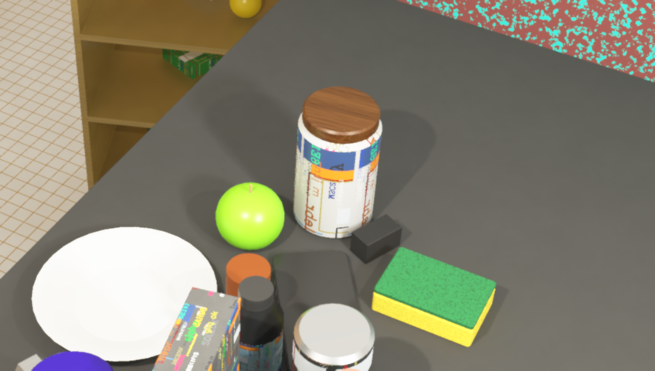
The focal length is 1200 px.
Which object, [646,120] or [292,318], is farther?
[646,120]

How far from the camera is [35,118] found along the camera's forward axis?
9.119ft

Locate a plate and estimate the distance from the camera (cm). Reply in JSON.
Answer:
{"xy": [118, 291], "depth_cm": 115.2}

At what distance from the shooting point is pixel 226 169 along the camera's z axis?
1.30m

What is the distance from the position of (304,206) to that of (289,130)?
0.554 ft

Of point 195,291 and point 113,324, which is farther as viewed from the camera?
point 113,324

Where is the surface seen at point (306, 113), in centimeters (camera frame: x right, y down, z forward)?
(-2.0, -7.0, 115.6)

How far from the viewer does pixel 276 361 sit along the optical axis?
1061 millimetres

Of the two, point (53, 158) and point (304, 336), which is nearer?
point (304, 336)

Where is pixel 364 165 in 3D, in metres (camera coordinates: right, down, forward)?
(0.037, -0.019, 1.170)

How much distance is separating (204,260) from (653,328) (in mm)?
440

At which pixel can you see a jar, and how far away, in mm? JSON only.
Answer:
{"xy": [337, 161], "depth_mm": 1155}

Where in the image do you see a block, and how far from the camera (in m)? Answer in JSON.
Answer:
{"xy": [375, 239], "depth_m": 1.194}

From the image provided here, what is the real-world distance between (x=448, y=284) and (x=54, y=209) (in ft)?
5.16

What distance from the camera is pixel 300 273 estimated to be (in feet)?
3.87

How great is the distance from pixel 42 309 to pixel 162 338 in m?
0.12

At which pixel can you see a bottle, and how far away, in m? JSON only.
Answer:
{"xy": [259, 326], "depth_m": 1.022}

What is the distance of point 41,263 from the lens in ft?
3.87

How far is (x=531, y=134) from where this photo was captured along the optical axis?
137.8 cm

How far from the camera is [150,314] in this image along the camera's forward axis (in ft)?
3.71

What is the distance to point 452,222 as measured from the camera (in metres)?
1.26
